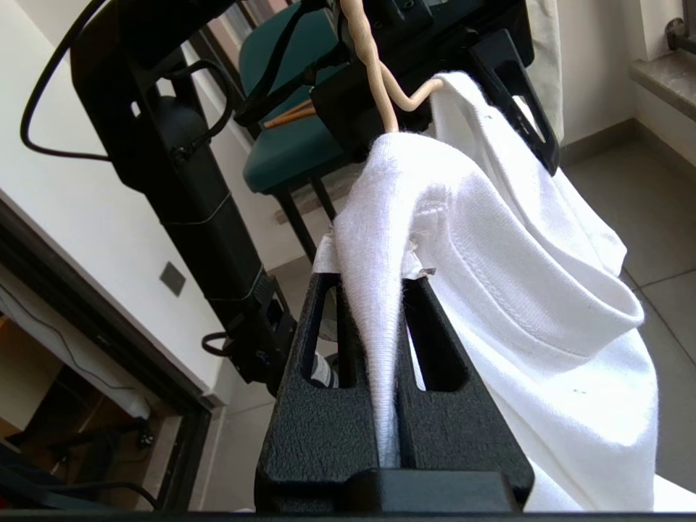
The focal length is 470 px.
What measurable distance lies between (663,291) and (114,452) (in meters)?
1.518

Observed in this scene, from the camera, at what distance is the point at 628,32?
1.244 meters

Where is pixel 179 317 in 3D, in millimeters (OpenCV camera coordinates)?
(-526, 177, 1436)

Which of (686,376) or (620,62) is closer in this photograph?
(686,376)

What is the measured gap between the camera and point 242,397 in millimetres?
1443

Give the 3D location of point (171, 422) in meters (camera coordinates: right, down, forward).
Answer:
(-0.533, 0.486, 1.385)

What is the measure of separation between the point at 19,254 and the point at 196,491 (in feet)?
2.468

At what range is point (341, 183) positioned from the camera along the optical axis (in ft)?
5.152

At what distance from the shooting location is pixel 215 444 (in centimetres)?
135.1

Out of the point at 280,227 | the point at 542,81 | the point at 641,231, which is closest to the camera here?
the point at 542,81

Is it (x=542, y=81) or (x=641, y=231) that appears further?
(x=641, y=231)

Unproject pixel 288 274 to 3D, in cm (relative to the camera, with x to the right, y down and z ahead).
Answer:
(-22.0, 4.8, 171.0)

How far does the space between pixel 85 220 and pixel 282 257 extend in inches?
27.63

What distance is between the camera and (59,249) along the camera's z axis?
3.662ft

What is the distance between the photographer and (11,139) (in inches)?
42.03

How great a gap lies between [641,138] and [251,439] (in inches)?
55.68

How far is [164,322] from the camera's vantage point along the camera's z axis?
4.483 feet

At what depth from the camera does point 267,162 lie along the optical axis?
111.1 cm

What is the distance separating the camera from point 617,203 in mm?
1283

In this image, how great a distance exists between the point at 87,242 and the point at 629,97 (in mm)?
1542

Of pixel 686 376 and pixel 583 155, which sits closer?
pixel 686 376

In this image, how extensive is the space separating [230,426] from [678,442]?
108.3cm

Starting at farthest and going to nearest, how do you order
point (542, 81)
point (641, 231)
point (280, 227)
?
point (280, 227), point (641, 231), point (542, 81)
